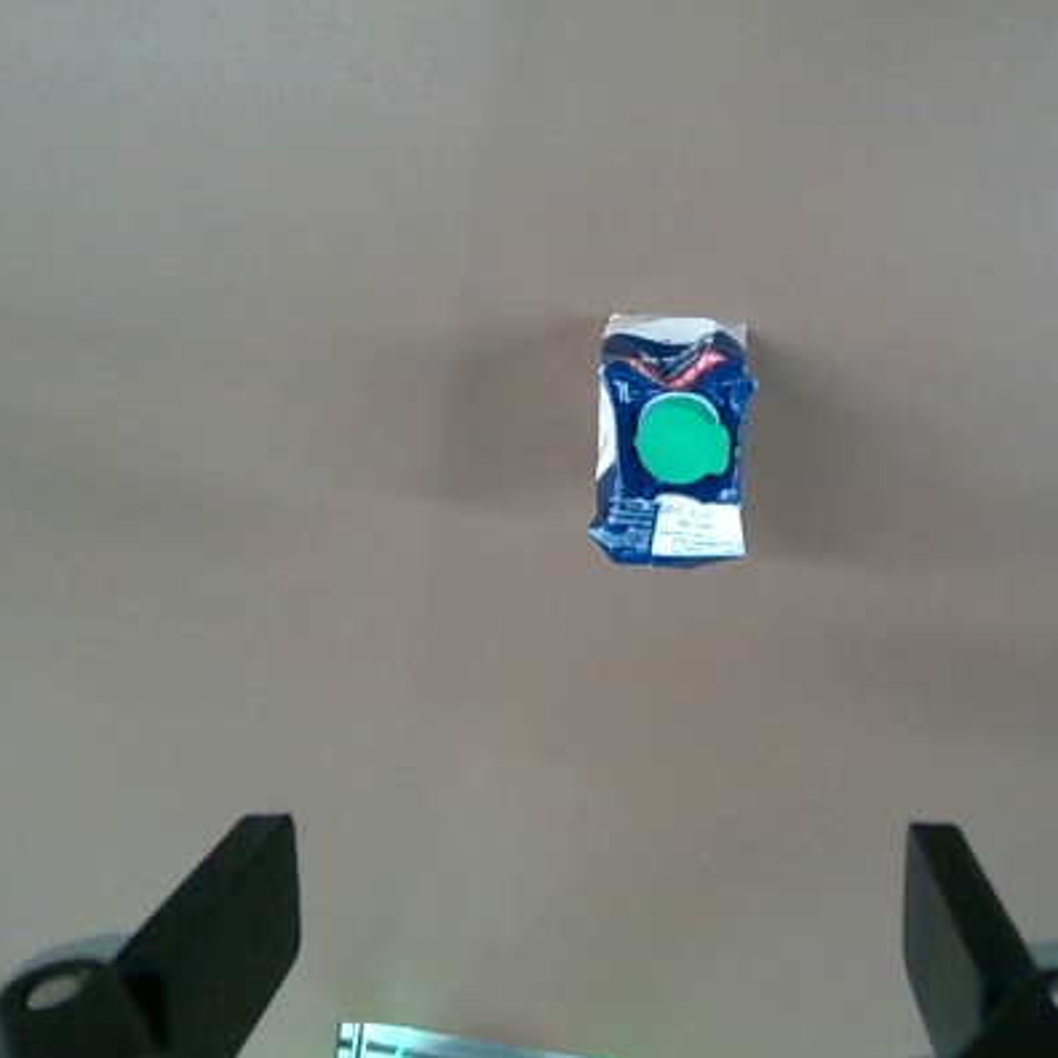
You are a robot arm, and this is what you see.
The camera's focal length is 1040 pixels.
<question>narrower than 20 millimetres, the round green cap seen at (682, 442)? Answer yes or no.</question>
<answer>no</answer>
<question>How far into the scene is the round green cap seen at (682, 442), counting from the camera? Roughly is fine.</question>
<answer>about 386 millimetres</answer>
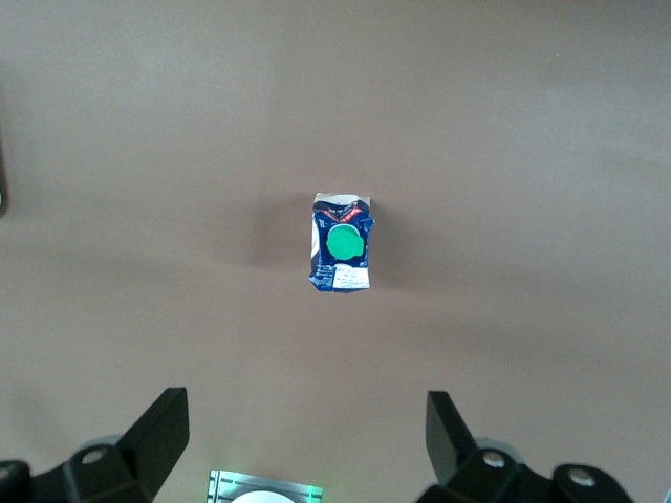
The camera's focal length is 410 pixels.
<question>How far into the scene is the round green cap seen at (343, 241), counting from the camera? Roughly is fine.</question>
<answer>about 386 millimetres</answer>
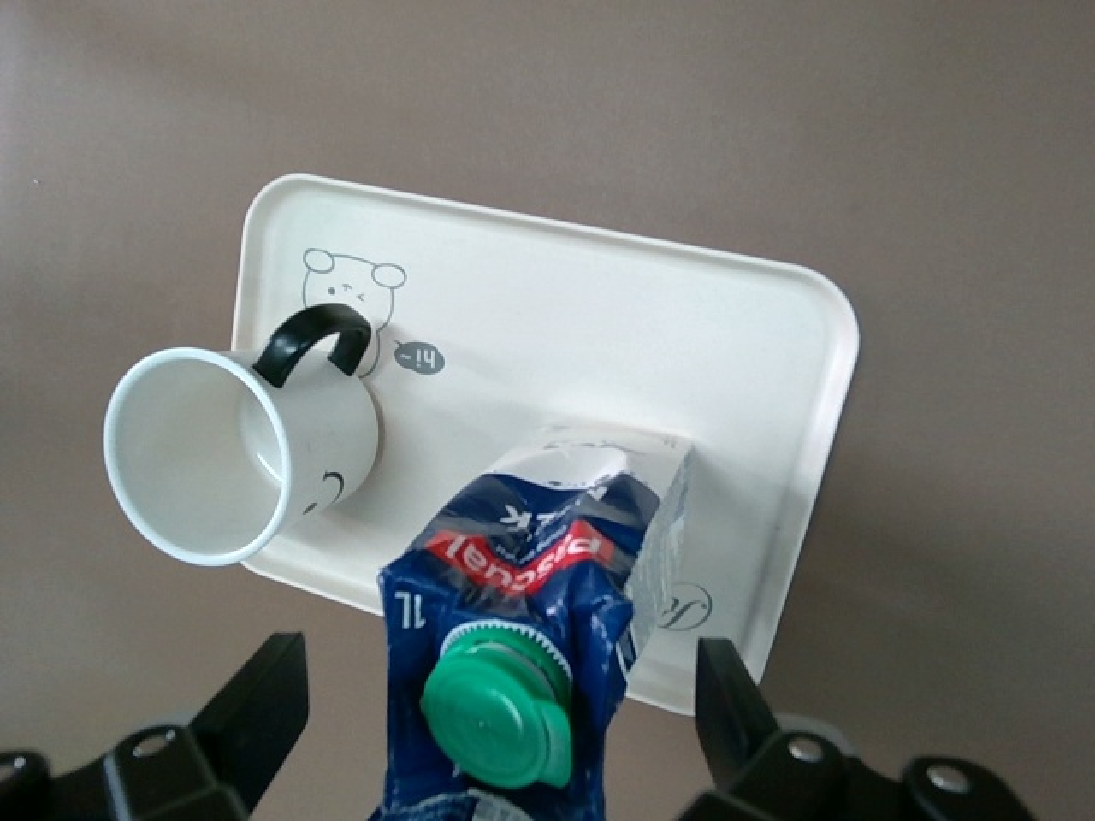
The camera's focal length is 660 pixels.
<question>How far into the scene is the round green cap seen at (497, 700), counting from the camera? Roughly is fine.</question>
<answer>about 132 millimetres</answer>
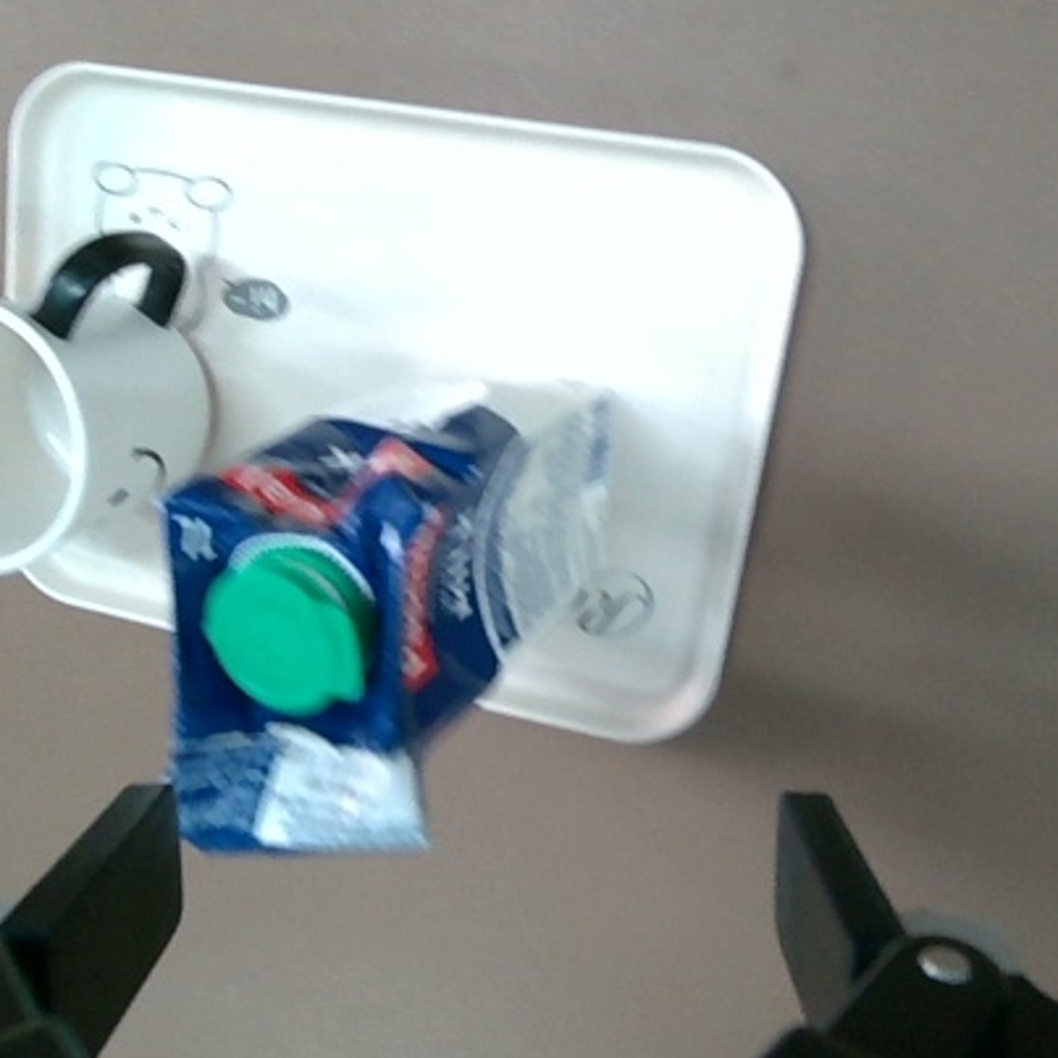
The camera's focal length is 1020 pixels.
<question>How far into the scene is the tray seen at (376, 245), counting from the camera? Roughly is fine.</question>
<answer>about 384 millimetres</answer>
